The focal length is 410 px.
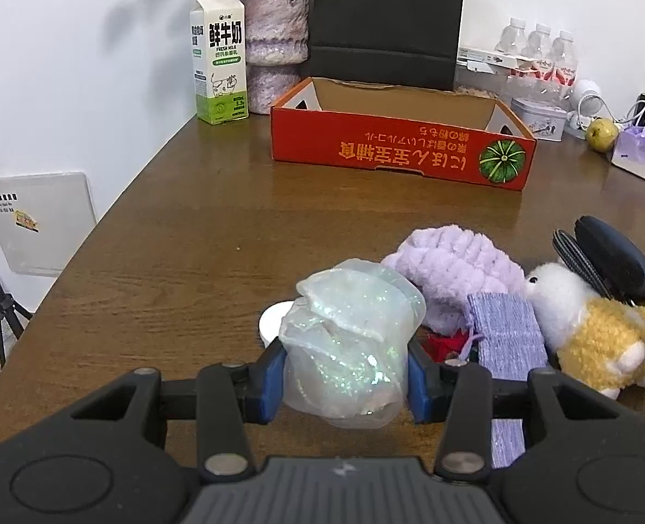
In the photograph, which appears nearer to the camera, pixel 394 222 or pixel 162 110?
pixel 394 222

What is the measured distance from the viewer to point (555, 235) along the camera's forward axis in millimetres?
261

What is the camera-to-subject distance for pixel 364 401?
11.7 cm

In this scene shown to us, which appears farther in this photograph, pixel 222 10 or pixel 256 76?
pixel 256 76

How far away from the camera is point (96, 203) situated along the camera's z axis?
905mm

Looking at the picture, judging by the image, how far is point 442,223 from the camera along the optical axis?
38.5 cm

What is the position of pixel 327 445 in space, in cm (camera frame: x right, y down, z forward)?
(0.2, 9.7, 19.8)

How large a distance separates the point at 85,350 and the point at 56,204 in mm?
874

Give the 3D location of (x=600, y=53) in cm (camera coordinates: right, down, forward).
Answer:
(62.6, -47.1, 66.4)

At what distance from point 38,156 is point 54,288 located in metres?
0.79

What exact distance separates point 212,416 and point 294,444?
13.7 centimetres

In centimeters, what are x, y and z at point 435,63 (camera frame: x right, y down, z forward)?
(19.0, -34.1, 61.4)

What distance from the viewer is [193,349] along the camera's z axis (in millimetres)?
249

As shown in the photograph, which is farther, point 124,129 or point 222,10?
point 124,129

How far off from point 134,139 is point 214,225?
59.9cm

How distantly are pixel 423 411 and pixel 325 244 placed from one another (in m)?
0.26

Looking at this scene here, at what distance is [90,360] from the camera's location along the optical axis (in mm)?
233

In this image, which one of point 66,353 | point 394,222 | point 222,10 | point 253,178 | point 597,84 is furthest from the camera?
point 597,84

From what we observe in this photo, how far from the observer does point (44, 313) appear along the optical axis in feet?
0.86

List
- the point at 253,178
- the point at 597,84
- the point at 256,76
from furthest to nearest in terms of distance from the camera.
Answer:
1. the point at 597,84
2. the point at 256,76
3. the point at 253,178

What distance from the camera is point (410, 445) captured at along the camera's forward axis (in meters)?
0.20

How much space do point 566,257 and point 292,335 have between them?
0.737 feet

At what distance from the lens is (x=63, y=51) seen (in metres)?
0.68
